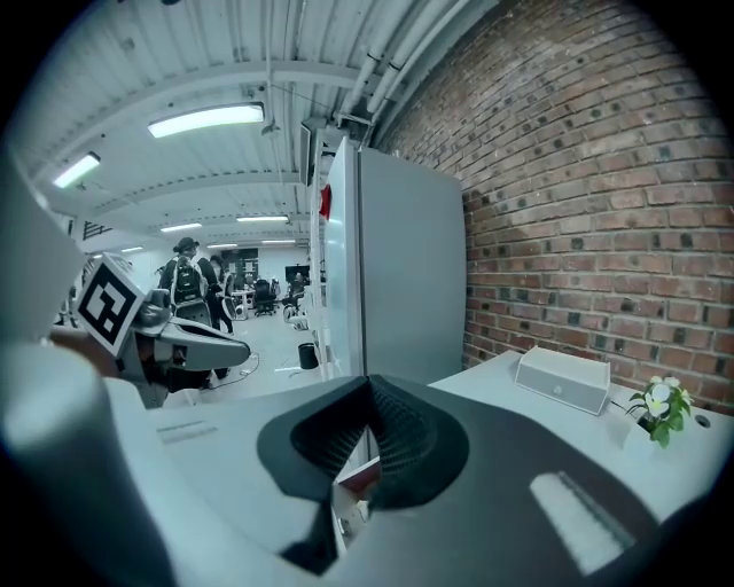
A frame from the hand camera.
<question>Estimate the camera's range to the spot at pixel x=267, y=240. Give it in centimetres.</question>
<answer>358.5 cm</answer>
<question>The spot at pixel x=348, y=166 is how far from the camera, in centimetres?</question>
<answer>47.1 cm</answer>
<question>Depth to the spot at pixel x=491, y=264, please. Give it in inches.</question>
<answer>24.6 in</answer>
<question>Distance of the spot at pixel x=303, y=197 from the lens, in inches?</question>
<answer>132.7 in</answer>
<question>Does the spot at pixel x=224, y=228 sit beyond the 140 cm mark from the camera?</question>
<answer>yes</answer>
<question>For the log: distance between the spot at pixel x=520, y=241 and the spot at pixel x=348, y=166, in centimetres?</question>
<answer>64.5 cm</answer>
